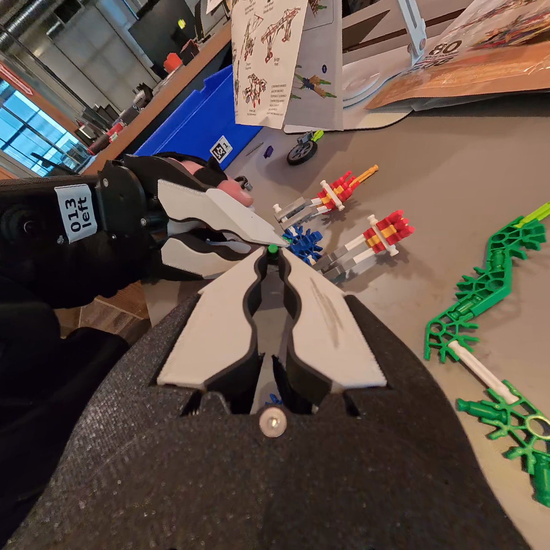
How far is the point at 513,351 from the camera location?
0.120m

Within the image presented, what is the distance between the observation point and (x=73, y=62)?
15.634 ft

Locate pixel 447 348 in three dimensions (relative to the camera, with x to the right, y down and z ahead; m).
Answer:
(0.096, 0.041, 0.129)

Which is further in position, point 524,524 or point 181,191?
point 181,191

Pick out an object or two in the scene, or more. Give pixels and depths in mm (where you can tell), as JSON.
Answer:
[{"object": "short green rod", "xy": [271, 248]}, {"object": "small wheel", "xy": [300, 149], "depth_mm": 337}, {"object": "green connector chain", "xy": [491, 282]}, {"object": "blue snowflake connector", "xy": [306, 244], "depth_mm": 186}, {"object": "grey table", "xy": [446, 179], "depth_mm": 193}]

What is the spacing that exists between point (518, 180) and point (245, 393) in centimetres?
25.6

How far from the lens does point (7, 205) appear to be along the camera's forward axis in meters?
0.125

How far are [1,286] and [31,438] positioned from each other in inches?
6.44

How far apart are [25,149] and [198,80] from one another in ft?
19.685

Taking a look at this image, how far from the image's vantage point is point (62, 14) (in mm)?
4402

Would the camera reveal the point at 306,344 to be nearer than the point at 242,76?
Yes

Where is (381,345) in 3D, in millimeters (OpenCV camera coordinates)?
(35, 23, 75)

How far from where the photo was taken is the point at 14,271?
10.54 inches

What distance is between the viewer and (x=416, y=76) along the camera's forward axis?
0.262 metres

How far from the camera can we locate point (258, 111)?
0.254 m

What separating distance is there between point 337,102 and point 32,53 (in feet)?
24.364

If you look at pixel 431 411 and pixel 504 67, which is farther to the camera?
pixel 504 67

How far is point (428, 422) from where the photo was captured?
55 millimetres
